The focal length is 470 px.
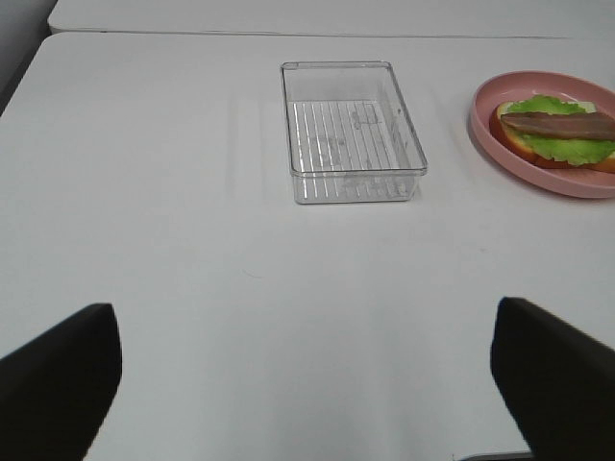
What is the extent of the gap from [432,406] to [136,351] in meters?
0.228

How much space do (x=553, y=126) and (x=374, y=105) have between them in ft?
0.665

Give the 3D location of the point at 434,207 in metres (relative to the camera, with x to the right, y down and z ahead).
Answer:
(0.132, -0.002, 0.487)

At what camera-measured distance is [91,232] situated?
441mm

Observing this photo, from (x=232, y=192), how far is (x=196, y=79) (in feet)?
0.677

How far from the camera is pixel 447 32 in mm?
722

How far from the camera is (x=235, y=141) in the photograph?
21.14 inches

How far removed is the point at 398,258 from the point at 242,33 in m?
0.428

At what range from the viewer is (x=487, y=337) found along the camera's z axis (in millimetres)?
393

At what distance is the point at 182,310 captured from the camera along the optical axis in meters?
0.394

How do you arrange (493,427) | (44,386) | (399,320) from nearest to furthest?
(44,386), (493,427), (399,320)

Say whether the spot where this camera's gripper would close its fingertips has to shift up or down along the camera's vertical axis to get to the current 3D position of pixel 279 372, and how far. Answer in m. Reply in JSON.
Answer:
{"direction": "down", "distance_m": 0.093}

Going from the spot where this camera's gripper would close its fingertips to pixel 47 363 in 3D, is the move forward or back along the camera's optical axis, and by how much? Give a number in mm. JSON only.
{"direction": "back", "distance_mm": 32}

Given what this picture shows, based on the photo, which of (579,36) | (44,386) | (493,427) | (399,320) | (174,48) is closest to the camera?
(44,386)

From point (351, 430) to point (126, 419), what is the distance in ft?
0.520

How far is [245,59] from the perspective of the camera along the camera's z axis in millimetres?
647

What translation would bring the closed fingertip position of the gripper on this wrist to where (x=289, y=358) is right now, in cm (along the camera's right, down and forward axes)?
(-1.2, 8.5, 25.1)

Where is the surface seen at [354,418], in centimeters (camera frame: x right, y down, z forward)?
(3.5, 15.1, 34.4)

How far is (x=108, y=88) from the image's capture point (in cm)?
58.5

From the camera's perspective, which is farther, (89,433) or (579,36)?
(579,36)

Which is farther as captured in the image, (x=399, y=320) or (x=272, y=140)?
(x=272, y=140)

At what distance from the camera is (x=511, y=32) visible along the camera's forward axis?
0.731 metres

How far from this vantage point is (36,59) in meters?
0.618

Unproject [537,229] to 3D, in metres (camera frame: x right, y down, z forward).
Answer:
(0.231, 0.019, 0.475)

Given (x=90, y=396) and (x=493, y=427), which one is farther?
(x=493, y=427)

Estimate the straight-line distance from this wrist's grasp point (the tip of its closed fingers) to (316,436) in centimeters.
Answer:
24.9

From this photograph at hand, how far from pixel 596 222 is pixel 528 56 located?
311mm
